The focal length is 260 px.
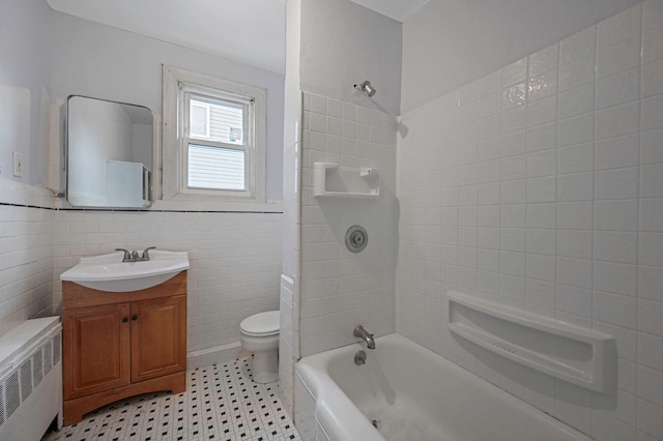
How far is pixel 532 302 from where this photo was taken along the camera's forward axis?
1077 millimetres

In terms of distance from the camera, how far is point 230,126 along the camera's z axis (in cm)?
232

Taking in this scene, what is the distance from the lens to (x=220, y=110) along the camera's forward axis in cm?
229

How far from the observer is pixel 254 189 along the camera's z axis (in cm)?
235

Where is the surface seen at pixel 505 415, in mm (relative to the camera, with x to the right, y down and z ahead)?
(745, 838, 1109)

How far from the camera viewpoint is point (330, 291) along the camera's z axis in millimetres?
1498

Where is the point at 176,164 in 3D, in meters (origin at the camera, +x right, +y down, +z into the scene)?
(-1.24, -0.45, 2.07)

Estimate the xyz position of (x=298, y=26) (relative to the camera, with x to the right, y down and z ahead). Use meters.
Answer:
(-0.18, -1.07, 1.43)

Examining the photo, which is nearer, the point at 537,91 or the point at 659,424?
the point at 659,424

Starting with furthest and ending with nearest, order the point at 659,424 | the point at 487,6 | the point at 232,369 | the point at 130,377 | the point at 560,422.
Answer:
the point at 232,369, the point at 130,377, the point at 487,6, the point at 560,422, the point at 659,424

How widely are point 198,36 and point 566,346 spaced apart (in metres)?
2.85

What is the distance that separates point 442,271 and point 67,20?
295 cm

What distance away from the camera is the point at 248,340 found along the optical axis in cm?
184

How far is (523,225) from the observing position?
111cm

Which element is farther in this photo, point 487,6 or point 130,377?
point 130,377

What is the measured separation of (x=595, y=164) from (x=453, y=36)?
100cm

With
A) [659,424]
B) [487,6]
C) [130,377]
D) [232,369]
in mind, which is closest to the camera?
[659,424]

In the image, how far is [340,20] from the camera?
1.54 metres

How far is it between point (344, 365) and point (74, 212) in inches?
80.4

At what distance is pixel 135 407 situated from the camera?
1.63m

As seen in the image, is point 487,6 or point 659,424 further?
point 487,6

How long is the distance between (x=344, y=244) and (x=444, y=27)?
1366mm

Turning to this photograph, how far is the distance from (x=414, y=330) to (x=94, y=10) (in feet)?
9.81
